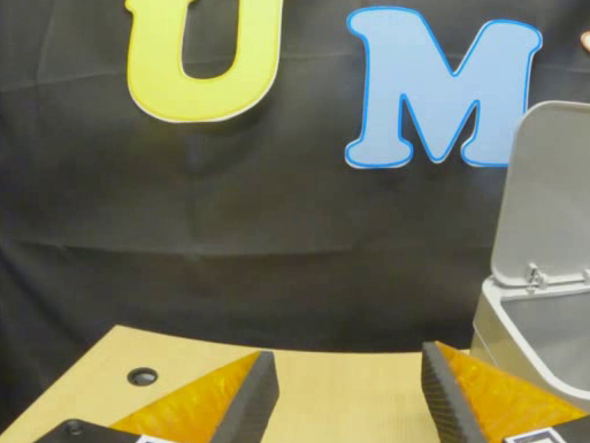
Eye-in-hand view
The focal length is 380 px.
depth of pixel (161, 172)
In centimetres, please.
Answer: Maybe 66.2 cm.
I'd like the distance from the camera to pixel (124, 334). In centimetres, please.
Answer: 71.0 cm, roughly.
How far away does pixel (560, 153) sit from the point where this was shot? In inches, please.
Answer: It's about 11.2 in away.
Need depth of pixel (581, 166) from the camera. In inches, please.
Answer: It's roughly 11.3 in from the lens.
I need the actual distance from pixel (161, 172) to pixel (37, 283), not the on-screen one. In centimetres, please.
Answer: I get 51.1 cm.
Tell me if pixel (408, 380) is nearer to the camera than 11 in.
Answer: no
